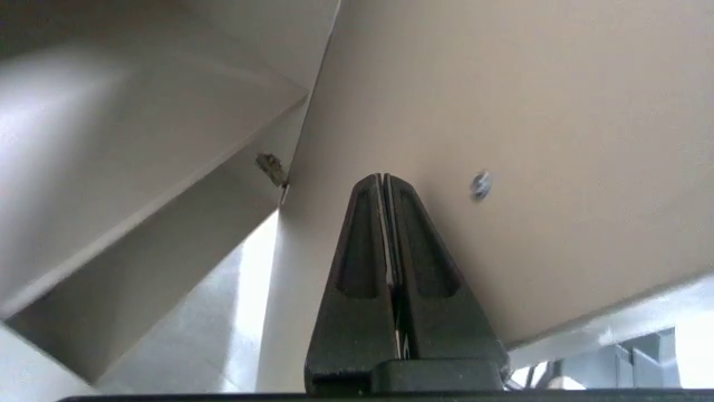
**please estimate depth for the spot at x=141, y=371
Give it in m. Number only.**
0.587

